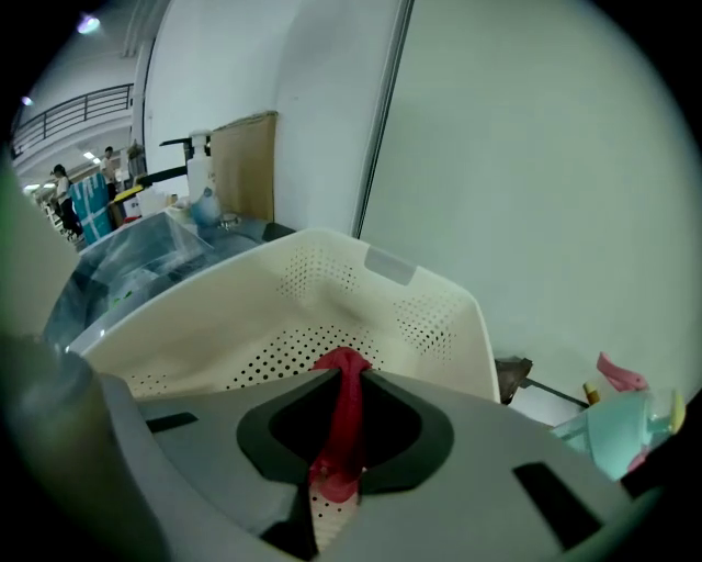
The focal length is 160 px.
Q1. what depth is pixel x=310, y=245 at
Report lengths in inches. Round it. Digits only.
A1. 10

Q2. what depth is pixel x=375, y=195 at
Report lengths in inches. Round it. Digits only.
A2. 16

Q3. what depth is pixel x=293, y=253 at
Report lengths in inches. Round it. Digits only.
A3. 9

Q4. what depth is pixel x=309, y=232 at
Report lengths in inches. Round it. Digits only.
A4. 9

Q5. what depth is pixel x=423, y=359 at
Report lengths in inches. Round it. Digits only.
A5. 9

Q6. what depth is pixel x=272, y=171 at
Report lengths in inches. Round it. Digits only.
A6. 10

